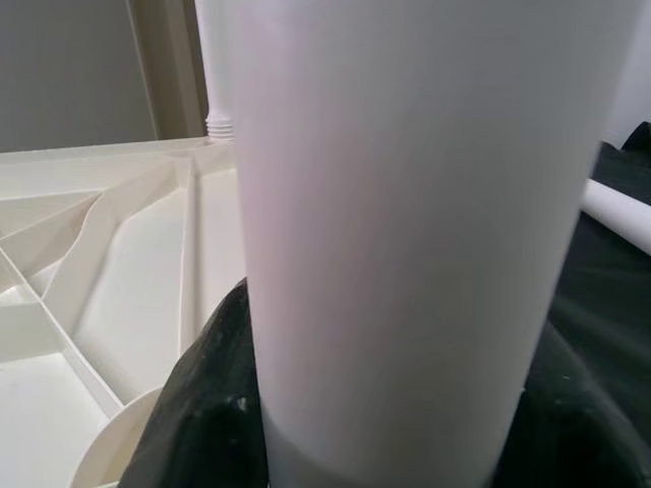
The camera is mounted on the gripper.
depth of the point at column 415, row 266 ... 2in.
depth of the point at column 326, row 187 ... 2in.
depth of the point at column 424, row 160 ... 2in.
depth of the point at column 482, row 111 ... 2in.
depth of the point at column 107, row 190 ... 14in.
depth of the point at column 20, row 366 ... 7in.
